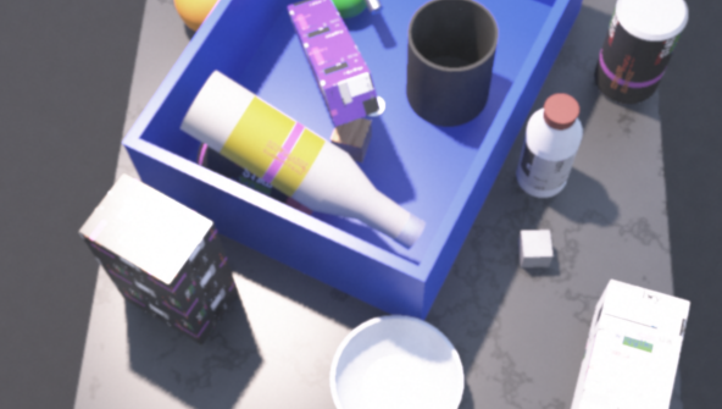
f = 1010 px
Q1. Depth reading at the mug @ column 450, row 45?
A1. 1056 mm

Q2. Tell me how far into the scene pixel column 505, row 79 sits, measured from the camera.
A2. 1064 mm

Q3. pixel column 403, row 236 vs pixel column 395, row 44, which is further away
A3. Pixel column 395, row 44

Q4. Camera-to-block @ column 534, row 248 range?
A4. 956 mm

